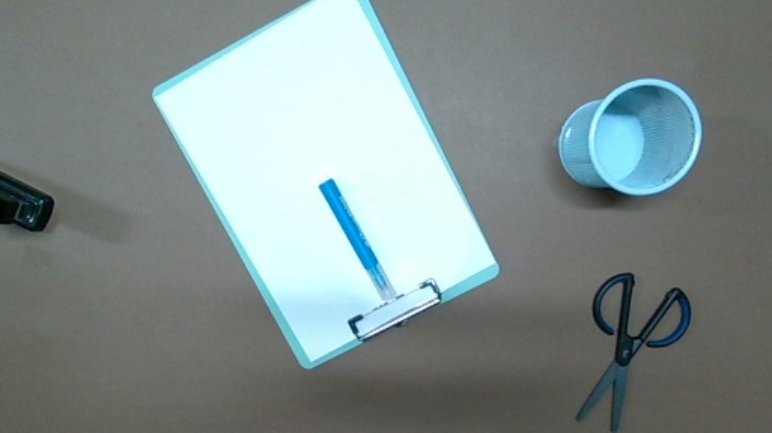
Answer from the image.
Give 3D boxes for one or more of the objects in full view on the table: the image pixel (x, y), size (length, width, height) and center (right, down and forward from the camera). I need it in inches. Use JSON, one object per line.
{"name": "mesh pen cup", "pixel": [641, 139], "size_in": [3.7, 3.5, 3.8], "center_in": [8.1, -2.6, 20.4]}

